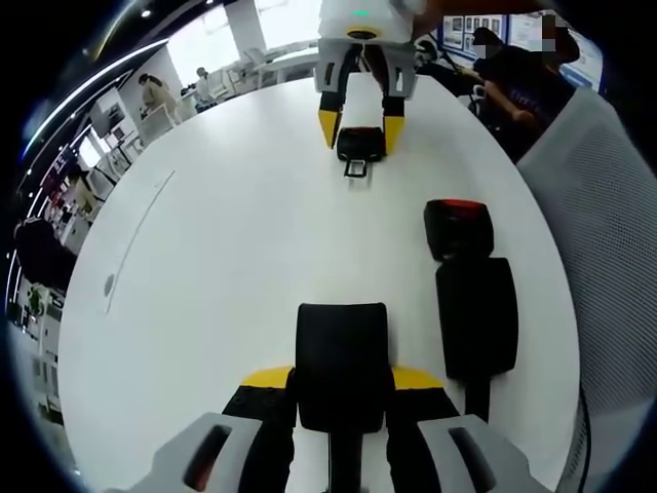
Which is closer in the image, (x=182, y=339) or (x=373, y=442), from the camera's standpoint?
(x=373, y=442)

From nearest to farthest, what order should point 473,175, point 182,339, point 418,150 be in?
point 182,339 → point 473,175 → point 418,150

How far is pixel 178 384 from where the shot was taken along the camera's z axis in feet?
0.440

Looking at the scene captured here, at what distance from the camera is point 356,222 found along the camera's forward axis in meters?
0.186

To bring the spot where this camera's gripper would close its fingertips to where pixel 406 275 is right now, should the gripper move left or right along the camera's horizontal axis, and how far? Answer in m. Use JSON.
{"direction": "right", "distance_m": 0.046}

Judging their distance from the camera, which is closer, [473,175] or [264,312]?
[264,312]

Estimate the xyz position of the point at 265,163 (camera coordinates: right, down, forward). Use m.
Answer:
(-0.095, -0.127, 0.250)

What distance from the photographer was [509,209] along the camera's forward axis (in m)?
0.174

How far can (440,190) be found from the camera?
7.59 inches

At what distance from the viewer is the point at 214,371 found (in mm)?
139

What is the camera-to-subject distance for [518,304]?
0.132m

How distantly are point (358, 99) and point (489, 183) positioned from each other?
0.284 metres

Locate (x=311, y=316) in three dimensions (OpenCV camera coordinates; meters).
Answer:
(-0.015, 0.030, 0.117)

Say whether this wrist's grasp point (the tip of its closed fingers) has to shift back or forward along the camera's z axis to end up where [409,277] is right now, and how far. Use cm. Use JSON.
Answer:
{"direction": "forward", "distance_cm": 4.1}

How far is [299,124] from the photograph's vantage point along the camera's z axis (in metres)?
0.292

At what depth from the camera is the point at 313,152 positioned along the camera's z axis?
24.6 cm

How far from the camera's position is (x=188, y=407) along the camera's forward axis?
0.124 metres

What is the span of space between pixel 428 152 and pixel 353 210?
0.428ft

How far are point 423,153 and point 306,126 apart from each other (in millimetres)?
180

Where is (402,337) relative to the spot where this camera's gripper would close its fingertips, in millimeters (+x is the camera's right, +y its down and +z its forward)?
(39, -8, 22)

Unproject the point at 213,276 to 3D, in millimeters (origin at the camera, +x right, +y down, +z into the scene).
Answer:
(-118, 13, 180)

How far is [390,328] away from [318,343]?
5.6 cm

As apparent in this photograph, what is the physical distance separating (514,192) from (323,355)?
0.259 m

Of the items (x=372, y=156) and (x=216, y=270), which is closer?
(x=216, y=270)

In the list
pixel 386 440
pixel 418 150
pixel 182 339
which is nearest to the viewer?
pixel 386 440

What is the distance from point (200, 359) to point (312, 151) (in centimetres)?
25.7

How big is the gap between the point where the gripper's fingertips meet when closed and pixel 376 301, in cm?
5.3
